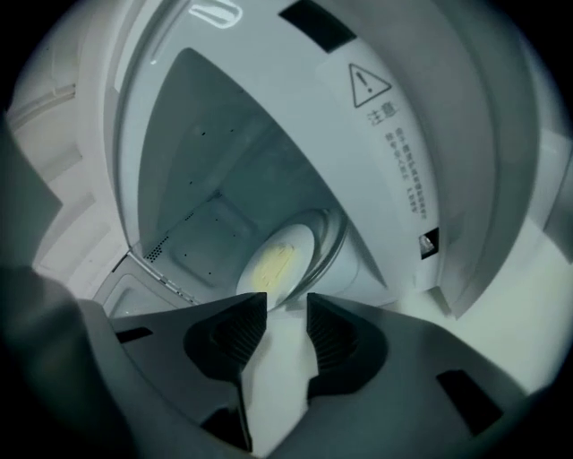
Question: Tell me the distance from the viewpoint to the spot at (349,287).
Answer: approx. 12.0cm

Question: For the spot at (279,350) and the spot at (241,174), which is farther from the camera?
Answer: the spot at (241,174)

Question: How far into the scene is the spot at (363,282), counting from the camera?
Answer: approx. 11.0cm

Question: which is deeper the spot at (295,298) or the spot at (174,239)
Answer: the spot at (174,239)

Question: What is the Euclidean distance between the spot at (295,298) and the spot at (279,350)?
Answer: approx. 9.7cm

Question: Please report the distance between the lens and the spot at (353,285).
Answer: approx. 11.8cm

